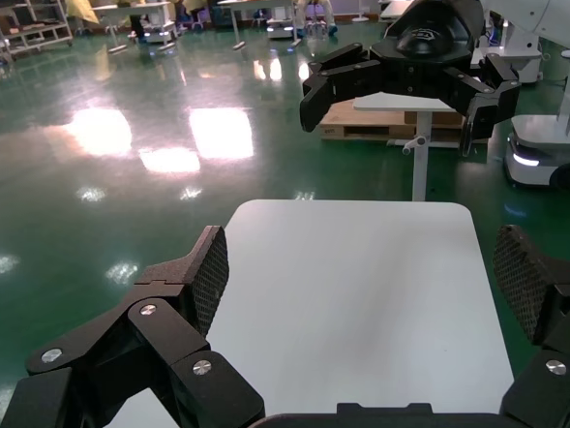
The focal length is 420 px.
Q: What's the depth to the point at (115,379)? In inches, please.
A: 4.1 inches
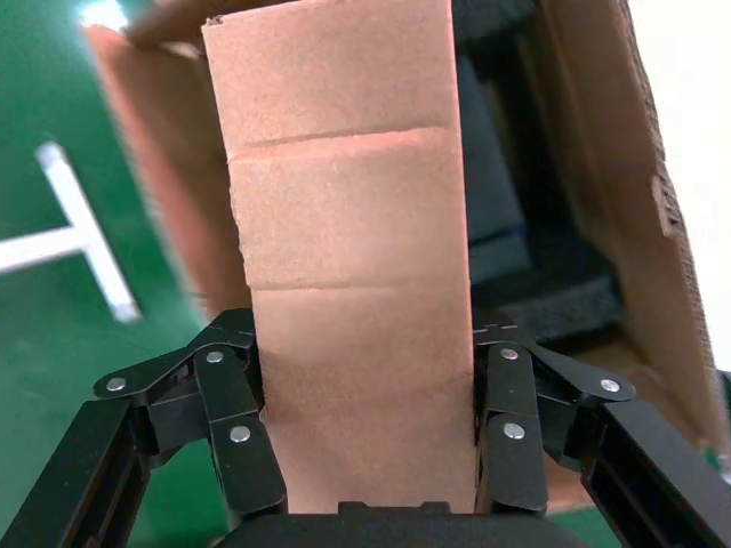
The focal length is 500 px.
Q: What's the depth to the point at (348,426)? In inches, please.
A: 5.2 inches
